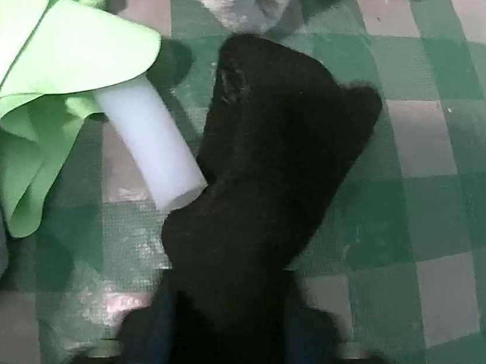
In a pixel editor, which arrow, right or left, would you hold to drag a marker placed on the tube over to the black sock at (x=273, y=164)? right
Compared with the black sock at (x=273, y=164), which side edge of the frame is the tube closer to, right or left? left
